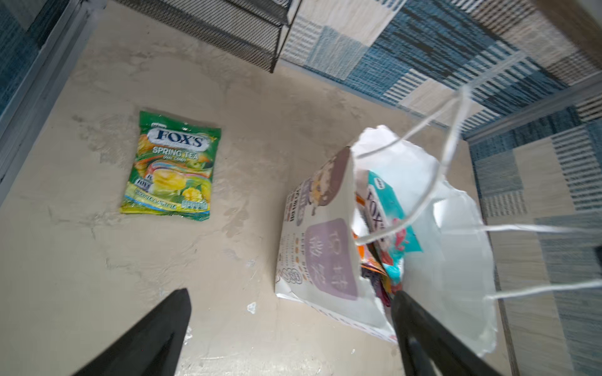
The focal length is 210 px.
Operator: Would the part of the bag at [448, 273] be in the half of this photo touching the neighbouring image if the neighbour went on the left?
Robot: No
Operator: Imagine wiping the image blank with a sideways stroke beginning at the left border. Does the bag at [448, 273] vanish ahead of the centre point?
Robot: No
